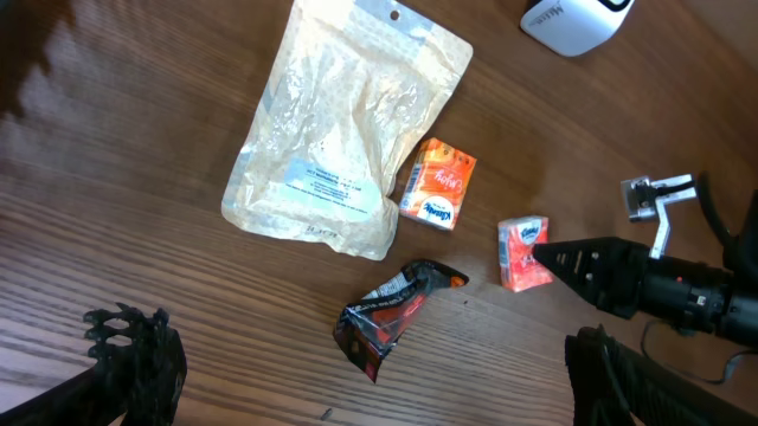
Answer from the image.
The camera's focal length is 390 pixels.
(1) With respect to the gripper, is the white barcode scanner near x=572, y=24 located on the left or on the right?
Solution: right
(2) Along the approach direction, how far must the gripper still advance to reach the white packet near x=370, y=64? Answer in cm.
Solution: 27.6
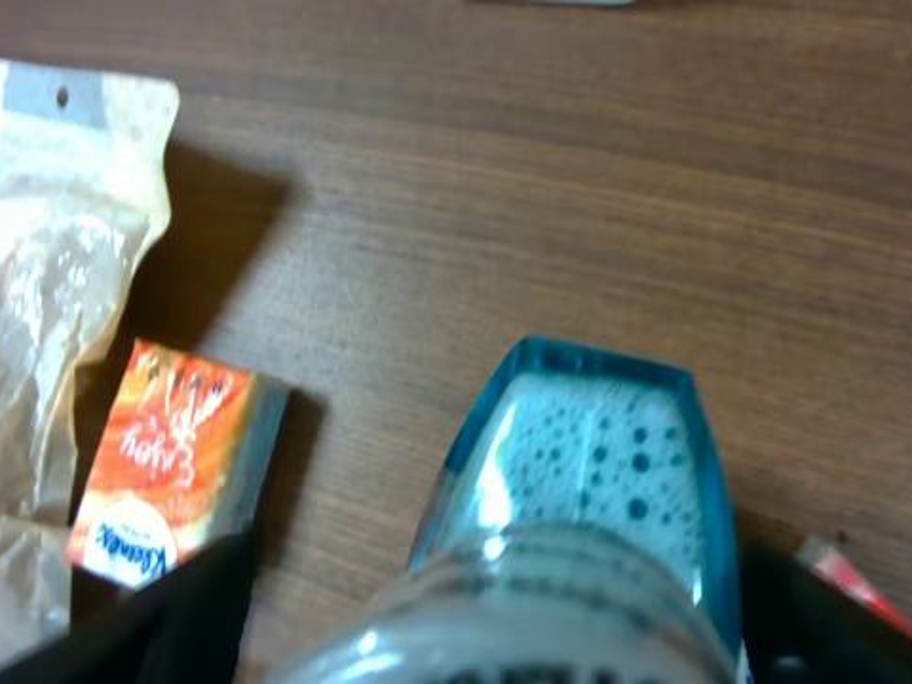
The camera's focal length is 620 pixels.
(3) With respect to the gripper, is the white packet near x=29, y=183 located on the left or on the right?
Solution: left
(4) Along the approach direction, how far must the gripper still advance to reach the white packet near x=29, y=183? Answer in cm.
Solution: 16.3
